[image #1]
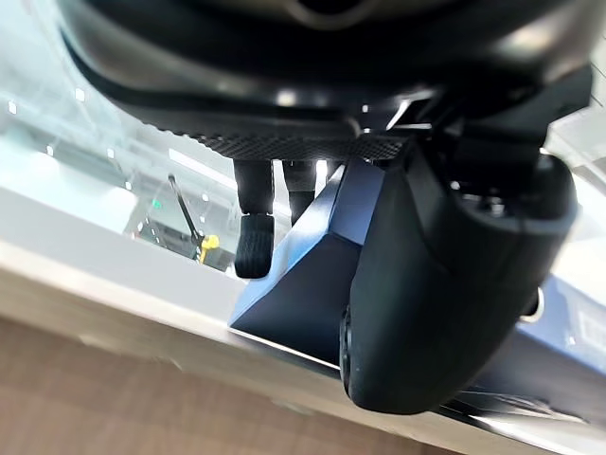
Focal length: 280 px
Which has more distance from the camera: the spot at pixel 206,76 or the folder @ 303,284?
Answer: The folder @ 303,284
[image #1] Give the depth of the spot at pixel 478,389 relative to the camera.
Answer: 5.9 inches
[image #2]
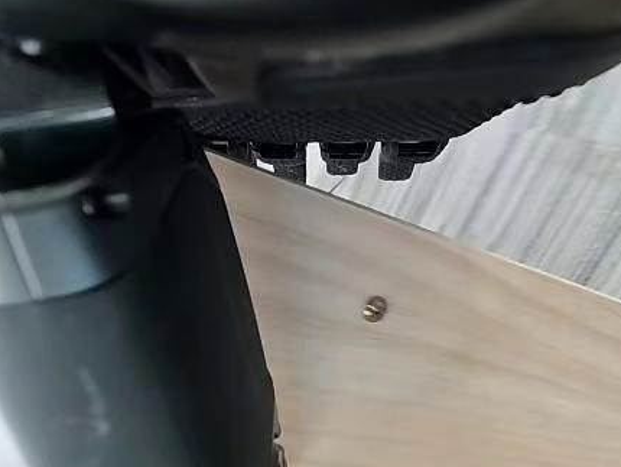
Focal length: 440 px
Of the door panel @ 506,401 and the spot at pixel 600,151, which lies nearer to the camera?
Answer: The door panel @ 506,401
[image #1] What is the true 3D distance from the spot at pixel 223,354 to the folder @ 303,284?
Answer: 2.3 inches
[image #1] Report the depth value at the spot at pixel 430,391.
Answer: 2.7 inches
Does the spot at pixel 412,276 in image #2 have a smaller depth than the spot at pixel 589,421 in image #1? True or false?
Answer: True
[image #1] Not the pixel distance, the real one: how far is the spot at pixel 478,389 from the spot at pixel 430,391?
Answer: 4.3 inches
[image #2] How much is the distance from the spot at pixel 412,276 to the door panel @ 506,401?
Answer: 2.6 inches
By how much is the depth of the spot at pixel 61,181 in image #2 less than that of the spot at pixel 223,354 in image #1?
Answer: 3.3 inches
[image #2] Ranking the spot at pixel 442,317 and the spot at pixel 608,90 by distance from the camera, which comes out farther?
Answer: The spot at pixel 608,90
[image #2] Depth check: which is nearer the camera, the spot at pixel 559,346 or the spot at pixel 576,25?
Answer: The spot at pixel 576,25
